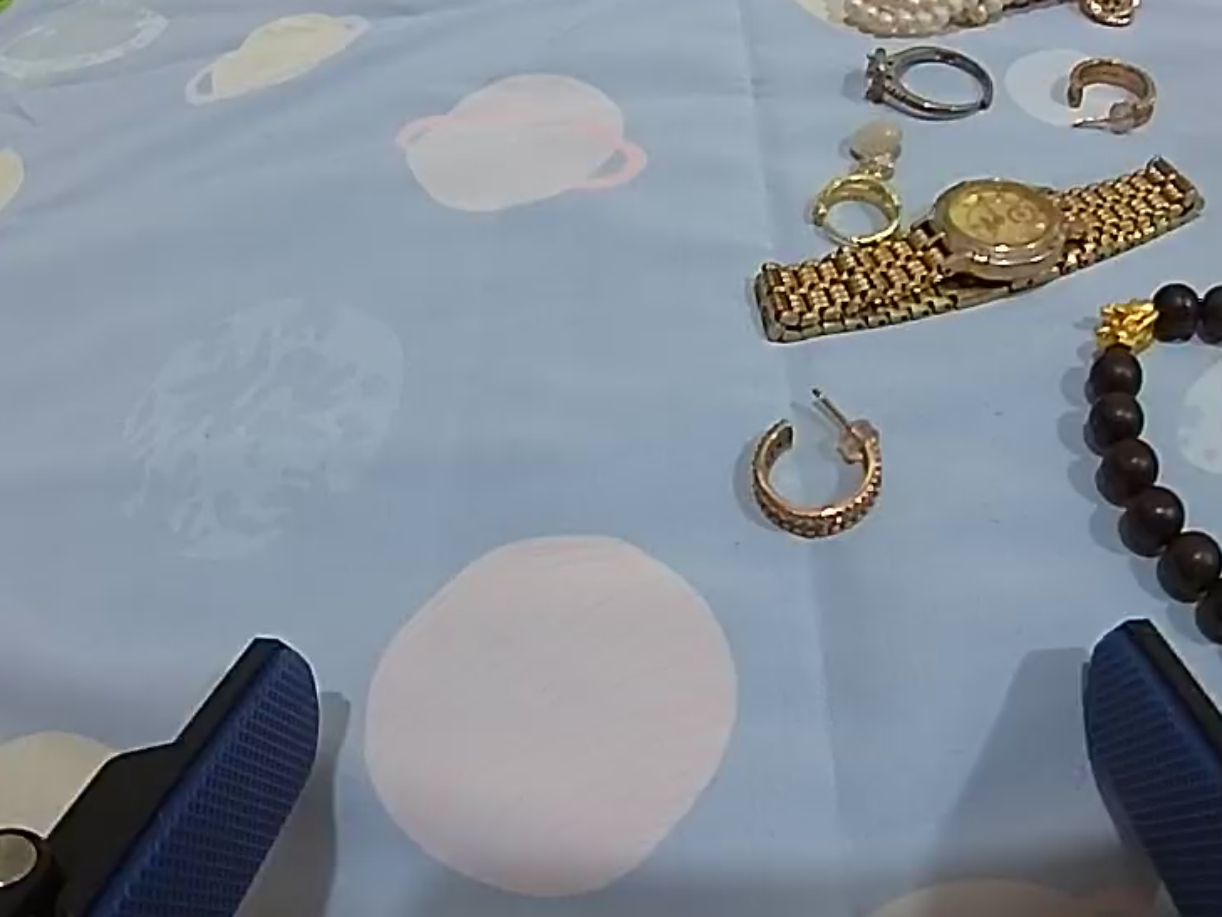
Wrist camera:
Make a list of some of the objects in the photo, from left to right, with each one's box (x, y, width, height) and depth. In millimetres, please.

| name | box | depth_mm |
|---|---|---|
| gold ring | [751, 391, 131, 147] | 139 |
| gold wristwatch | [754, 159, 448, 183] | 155 |

